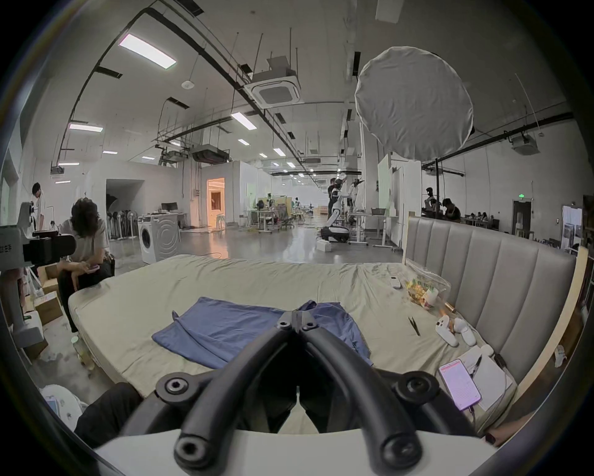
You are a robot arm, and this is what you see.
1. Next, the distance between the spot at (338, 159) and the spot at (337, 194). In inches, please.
Roughly 164.5 inches.
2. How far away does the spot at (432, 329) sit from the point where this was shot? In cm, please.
Roughly 44.1 centimetres.
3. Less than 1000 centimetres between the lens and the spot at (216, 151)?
Yes.
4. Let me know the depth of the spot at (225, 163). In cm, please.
Roughly 700.0 centimetres.
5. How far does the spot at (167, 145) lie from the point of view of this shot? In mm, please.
Roughly 5090 millimetres.
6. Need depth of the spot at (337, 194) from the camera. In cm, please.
Roughly 412.8 centimetres.
